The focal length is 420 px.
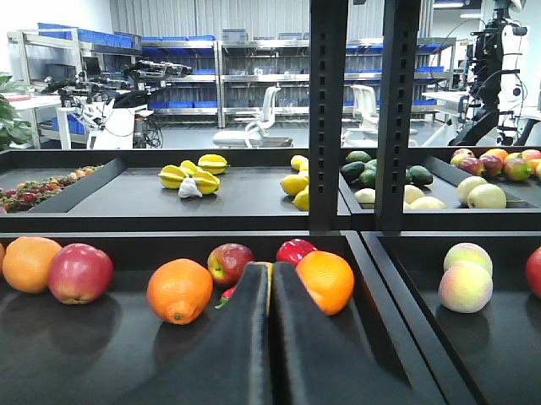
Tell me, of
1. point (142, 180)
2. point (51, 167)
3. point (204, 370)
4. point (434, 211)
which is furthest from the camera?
point (51, 167)

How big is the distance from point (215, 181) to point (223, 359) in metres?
1.139

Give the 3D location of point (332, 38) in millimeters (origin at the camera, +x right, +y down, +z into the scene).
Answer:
(97, -246, 682)

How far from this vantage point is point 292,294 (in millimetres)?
97

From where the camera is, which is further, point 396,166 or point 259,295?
point 396,166

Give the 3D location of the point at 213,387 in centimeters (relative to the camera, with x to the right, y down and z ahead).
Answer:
(-0.9, 2.9, 6.1)

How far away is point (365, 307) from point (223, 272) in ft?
0.757

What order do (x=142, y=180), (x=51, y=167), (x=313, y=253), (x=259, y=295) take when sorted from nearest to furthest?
(x=259, y=295), (x=313, y=253), (x=142, y=180), (x=51, y=167)

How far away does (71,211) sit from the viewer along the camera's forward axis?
1099 mm

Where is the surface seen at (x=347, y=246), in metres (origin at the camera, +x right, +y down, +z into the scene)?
(0.132, 0.101, 0.735)

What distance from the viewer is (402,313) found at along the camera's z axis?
0.522 meters

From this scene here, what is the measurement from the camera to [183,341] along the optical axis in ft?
1.898

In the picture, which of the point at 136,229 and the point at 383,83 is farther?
the point at 136,229

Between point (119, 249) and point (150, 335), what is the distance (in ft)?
0.767

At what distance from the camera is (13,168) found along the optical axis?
1518 mm

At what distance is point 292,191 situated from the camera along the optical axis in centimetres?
117.8

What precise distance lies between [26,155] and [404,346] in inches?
59.43

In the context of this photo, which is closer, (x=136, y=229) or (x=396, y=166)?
(x=396, y=166)

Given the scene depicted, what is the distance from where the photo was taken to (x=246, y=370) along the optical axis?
0.067m

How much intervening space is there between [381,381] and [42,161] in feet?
5.580

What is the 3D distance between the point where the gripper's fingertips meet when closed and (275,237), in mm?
645

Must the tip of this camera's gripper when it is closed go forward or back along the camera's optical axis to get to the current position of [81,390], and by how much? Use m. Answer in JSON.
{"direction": "forward", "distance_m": 0.372}

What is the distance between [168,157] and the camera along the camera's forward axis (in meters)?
1.526

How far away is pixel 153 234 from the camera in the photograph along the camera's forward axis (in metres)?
0.777

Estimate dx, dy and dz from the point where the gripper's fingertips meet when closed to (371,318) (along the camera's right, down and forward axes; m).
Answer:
(0.130, 0.141, 0.437)

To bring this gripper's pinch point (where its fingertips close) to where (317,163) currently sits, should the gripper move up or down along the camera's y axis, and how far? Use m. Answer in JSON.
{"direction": "up", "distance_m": 0.078}

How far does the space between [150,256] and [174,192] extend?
48.4 cm
